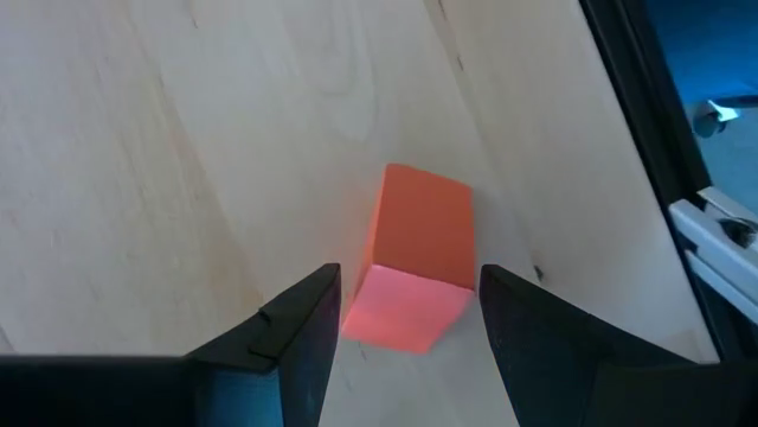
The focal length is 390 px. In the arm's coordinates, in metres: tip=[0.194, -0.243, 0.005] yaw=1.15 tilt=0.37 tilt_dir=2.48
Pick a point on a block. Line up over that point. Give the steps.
Block: pixel (411, 295)
Going straight down, the gripper lands at: (417, 283)
Offset right in the image ~ -0.003 m
Offset up in the image ~ -0.003 m
Image right, in the arm's axes = (cos(yaw), sin(yaw)) = (cos(1.15), sin(1.15)) = (0.408, 0.913)
Image up, in the arm's axes = (-sin(yaw), cos(yaw)) = (-0.913, 0.408)
Move = offset right * image right + offset up * image up = -0.003 * (0.408, 0.913) + (-0.003) * (-0.913, 0.408) = (0.002, -0.004) m
Goal = tip + move = (0.194, -0.243) + (0.002, -0.004) = (0.196, -0.247) m
Length of the move = sqrt(0.002**2 + (-0.004)**2) = 0.004 m
Lined up already (within 0.02 m)? 0.004 < 0.02, so yes
